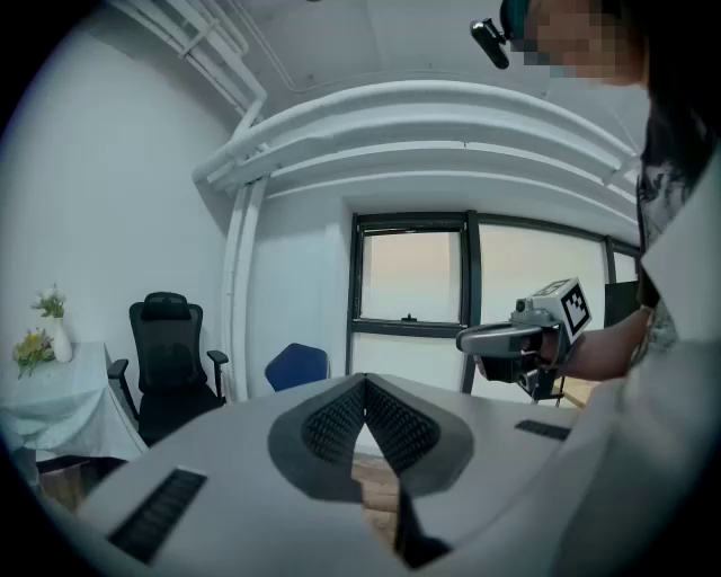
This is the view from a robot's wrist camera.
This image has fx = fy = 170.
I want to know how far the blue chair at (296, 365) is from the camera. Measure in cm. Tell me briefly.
About 87 cm from the camera.

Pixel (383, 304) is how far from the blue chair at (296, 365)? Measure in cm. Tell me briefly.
Straight line: 77 cm.

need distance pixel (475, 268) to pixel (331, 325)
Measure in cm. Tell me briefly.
approx 106 cm

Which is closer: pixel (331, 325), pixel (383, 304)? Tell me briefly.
That would be pixel (331, 325).

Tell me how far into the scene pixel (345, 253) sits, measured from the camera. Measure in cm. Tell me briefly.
I'd say 121 cm.

